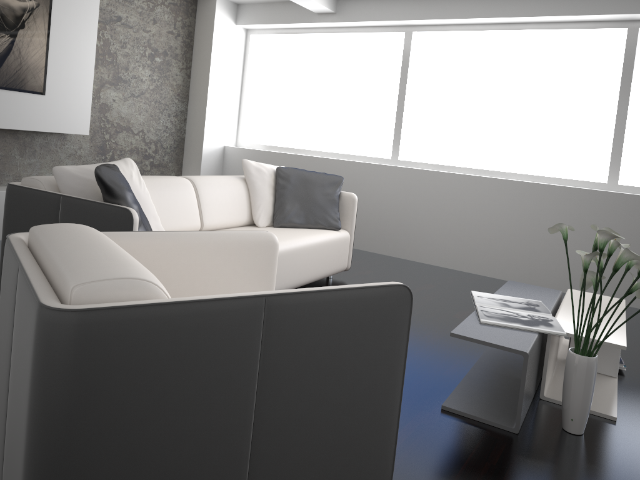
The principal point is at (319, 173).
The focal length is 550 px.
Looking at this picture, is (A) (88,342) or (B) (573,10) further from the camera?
(B) (573,10)

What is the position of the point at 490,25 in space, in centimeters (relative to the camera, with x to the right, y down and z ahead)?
(157, -136, 504)

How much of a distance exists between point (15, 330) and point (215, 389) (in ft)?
1.58

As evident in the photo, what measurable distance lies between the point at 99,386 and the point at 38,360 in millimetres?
120

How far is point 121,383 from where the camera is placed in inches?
41.6

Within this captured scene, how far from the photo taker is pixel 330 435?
1367 mm

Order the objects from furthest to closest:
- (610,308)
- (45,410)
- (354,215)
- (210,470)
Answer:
(354,215)
(610,308)
(210,470)
(45,410)

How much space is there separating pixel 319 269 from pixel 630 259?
81.6 inches

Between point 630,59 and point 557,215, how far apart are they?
4.57ft

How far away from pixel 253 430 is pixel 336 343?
0.89 ft

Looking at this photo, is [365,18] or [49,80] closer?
[49,80]

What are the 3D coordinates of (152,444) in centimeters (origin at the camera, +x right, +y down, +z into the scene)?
(-34, 54, 110)

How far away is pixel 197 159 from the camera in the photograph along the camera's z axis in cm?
614

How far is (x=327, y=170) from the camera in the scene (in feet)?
18.7

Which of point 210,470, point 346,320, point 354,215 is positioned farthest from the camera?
point 354,215

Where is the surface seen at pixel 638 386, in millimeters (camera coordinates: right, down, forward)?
(1541, 1029, 2663)

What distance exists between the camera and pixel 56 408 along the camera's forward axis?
100 cm

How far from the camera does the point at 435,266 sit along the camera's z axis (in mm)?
5044

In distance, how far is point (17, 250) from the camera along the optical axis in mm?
1383

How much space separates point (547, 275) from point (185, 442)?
161 inches

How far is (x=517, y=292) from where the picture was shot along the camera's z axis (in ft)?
9.79

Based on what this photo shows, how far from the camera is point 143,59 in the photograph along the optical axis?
5616 millimetres

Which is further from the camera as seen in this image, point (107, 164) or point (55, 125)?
point (55, 125)
